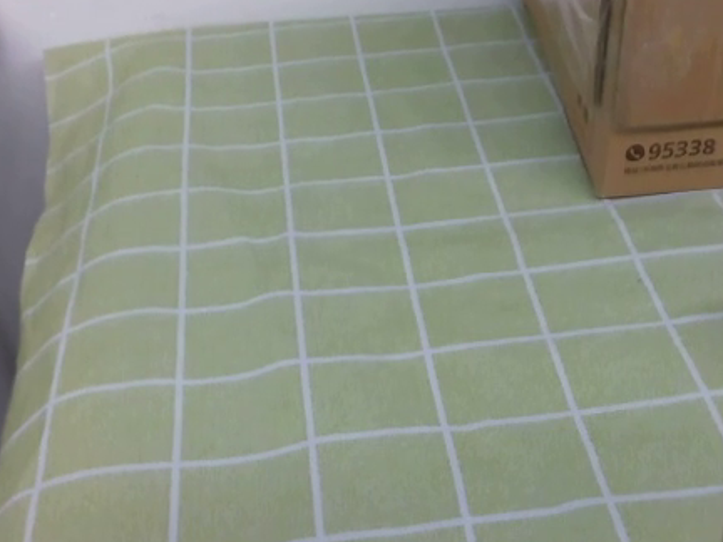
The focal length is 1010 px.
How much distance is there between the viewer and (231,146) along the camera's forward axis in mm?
512

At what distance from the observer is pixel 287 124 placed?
526mm

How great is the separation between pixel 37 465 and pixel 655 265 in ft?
0.844

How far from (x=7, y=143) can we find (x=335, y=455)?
40.8 cm

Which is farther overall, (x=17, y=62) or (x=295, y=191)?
(x=17, y=62)

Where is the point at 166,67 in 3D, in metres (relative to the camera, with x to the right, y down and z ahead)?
(-0.109, -0.114, 0.576)

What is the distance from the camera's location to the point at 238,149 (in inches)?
20.06

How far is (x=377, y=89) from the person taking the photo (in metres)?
0.549

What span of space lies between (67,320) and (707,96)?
0.282 metres

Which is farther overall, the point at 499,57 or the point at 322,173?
the point at 499,57

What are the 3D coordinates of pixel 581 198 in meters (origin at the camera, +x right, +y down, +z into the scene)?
(0.102, -0.034, 0.466)

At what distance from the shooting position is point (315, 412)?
372mm

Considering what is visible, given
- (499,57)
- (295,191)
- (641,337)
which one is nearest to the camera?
(641,337)

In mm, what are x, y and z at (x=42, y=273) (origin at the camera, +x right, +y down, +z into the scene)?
(-146, 1, 475)

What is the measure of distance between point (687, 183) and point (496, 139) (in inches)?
3.87

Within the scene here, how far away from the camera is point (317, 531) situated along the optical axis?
0.333m

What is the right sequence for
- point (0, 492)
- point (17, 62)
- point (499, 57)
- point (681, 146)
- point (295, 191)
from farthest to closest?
point (17, 62), point (499, 57), point (295, 191), point (681, 146), point (0, 492)

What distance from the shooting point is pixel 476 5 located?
621 mm

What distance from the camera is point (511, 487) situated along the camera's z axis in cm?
34.2

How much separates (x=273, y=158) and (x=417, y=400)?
178mm

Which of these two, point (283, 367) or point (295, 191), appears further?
point (295, 191)

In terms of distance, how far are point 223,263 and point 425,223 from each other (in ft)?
0.303

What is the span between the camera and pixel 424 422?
366 mm
